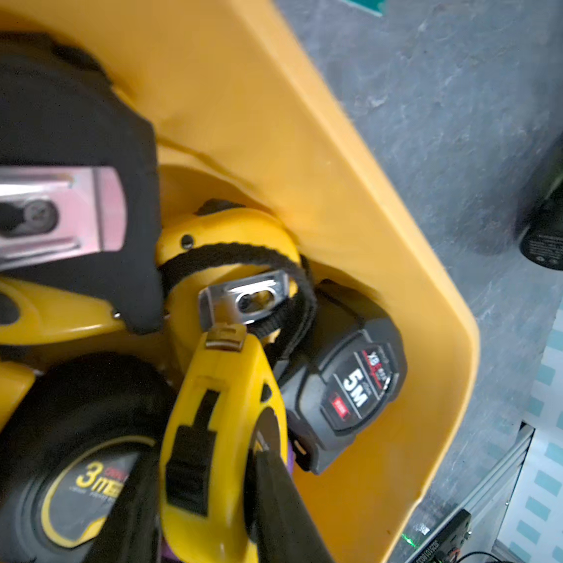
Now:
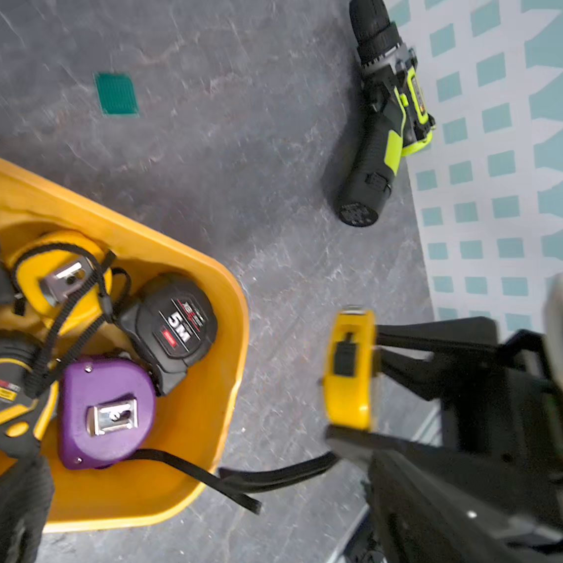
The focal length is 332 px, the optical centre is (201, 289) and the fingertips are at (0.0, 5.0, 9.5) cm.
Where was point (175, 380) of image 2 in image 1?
[333, 457]
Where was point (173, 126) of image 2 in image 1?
[413, 52]
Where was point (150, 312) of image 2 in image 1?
[320, 377]
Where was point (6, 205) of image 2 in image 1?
[173, 133]
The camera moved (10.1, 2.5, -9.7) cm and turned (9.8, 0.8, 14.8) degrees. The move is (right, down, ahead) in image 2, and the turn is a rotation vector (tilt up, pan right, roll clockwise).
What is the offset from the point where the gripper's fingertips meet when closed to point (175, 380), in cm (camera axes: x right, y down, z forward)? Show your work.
Same point in image 1: (333, 457)
Lens distortion: small
Corrected for the turn = (333, 457) rotated by (-9.8, -0.8, -14.8) degrees = (390, 489)
Disparity in x = 390 - 175 = 215 px
Pixels from centre = 390 - 201 = 189 px
Depth = (focal length · move right - pixels from centre · move ahead) / disparity = (332 · 10.1 - 189 · (-9.7)) / 215 = (3353.2 - (-1833.3)) / 215 = 5186.5 / 215 = 24.1 cm
Right of the camera ≈ -1.9 cm
Down from the camera ≈ 6.2 cm
From the fingertips = (right, down, depth) - fingertips = (-1.9, 6.2, 24.1) - (0.0, 5.0, 9.5) = (-1.9, 1.2, 14.6) cm
Between the fingers? no
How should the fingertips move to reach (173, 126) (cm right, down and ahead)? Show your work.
Same point in image 1: (413, 52)
Lens distortion: small
Corrected for the turn = (413, 52) rotated by (-9.8, -0.8, -14.8) degrees = (332, 91)
Disparity in x = 332 - 173 = 159 px
Pixels from centre = 332 - 201 = 131 px
Depth = (focal length · move right - pixels from centre · move ahead) / disparity = (332 · 10.1 - 131 · (-9.7)) / 159 = (3353.2 - (-1270.7)) / 159 = 4623.9 / 159 = 29.1 cm
Right of the camera ≈ -2.5 cm
Down from the camera ≈ -13.4 cm
From the fingertips = (right, down, depth) - fingertips = (-2.5, -13.4, 29.1) - (0.0, 5.0, 9.5) = (-2.5, -18.4, 19.6) cm
Between the fingers? no
